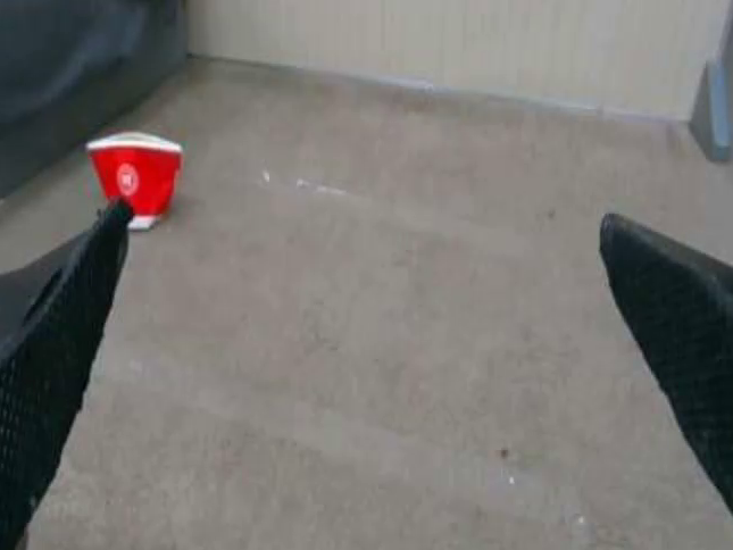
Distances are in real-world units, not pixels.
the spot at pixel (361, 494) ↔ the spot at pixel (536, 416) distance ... 21 cm.
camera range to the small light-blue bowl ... Not in view.
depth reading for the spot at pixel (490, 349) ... 71 cm.
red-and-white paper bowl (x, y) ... (135, 176)
